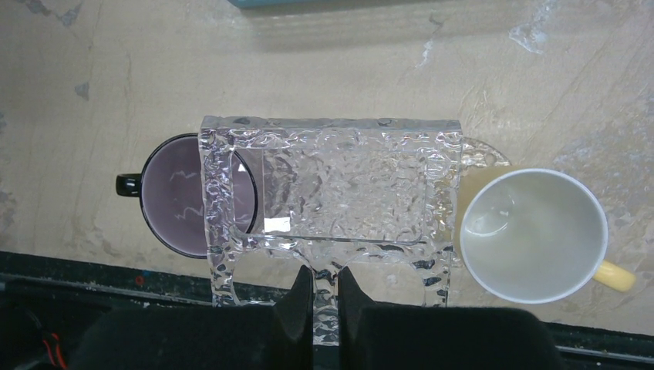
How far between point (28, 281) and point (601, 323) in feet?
1.931

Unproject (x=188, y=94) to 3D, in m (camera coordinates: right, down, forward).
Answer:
(-0.138, -0.091, 0.318)

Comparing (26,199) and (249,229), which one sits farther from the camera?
(26,199)

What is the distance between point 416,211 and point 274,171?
0.056 metres

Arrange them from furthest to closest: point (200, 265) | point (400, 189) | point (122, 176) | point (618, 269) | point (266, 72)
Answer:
1. point (200, 265)
2. point (266, 72)
3. point (122, 176)
4. point (618, 269)
5. point (400, 189)

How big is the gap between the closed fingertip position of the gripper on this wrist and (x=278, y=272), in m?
0.196

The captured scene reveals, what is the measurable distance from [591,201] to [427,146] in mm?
130

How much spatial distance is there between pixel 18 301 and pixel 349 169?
0.454 metres

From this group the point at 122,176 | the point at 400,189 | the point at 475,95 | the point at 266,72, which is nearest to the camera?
the point at 400,189

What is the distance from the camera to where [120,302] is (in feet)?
1.173

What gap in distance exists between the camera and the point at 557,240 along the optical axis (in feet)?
0.723

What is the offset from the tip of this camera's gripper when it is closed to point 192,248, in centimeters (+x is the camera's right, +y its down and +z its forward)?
(-10.0, 0.7, 9.7)

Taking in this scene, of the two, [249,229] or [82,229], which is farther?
[82,229]

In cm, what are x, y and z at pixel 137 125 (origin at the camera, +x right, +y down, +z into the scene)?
(-19.3, -6.3, 32.9)

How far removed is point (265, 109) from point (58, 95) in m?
0.219

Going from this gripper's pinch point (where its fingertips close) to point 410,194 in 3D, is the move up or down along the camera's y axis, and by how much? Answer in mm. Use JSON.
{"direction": "up", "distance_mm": 34}

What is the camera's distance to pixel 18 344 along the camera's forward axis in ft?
1.110

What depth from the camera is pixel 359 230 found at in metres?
0.130

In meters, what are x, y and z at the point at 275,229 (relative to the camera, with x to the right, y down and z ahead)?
(-0.023, 0.016, 0.134)

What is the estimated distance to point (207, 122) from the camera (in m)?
0.131

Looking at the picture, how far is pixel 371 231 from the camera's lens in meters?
0.129

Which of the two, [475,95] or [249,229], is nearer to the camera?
[249,229]

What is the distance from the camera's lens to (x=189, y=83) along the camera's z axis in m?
0.317

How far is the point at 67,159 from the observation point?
34.4 centimetres

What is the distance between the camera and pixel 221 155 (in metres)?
0.128

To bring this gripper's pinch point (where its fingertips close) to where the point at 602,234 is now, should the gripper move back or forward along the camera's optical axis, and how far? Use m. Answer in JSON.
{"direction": "forward", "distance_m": 0.040}

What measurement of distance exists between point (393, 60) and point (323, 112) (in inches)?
2.98
